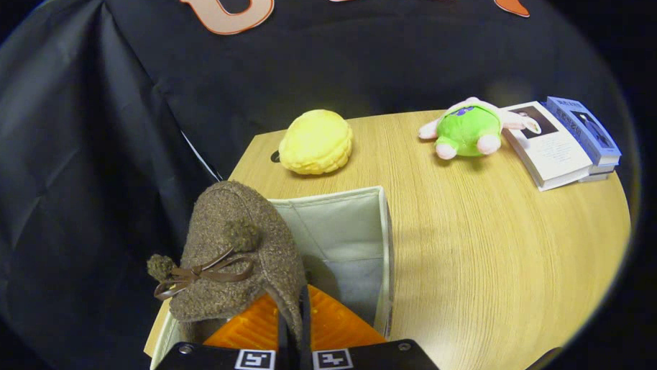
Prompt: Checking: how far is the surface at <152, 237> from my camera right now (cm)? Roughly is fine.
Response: 66

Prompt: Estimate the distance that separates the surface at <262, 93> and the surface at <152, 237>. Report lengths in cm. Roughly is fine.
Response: 70

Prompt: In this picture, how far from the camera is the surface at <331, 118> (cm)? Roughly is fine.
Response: 48

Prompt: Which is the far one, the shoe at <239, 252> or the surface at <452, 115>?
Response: surface at <452, 115>

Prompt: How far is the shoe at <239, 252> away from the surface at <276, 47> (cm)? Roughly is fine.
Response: 68

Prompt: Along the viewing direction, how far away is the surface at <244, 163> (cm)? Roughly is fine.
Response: 65

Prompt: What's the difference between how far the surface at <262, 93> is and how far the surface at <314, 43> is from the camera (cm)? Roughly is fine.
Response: 15

